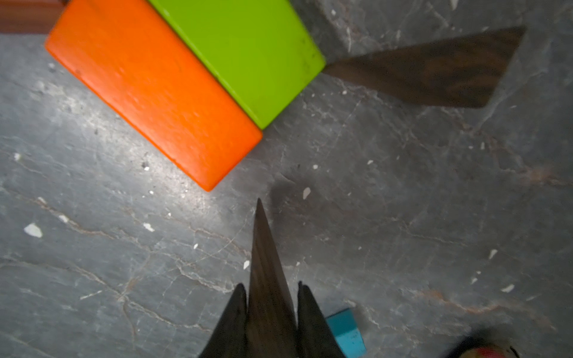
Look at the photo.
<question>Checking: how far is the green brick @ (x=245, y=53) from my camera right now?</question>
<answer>2.4 inches</answer>
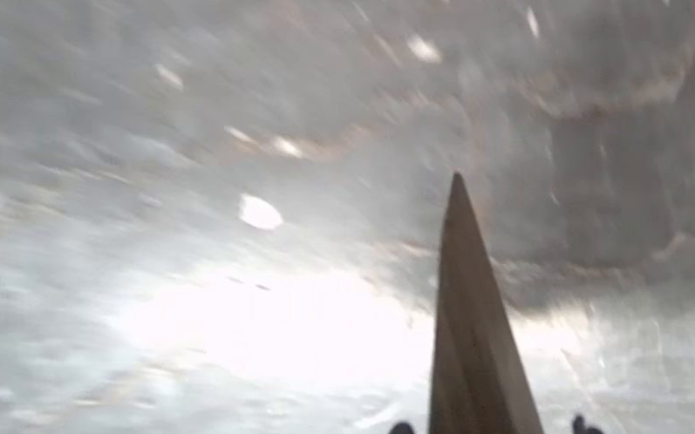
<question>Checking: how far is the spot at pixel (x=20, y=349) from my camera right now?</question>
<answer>7.2 inches</answer>
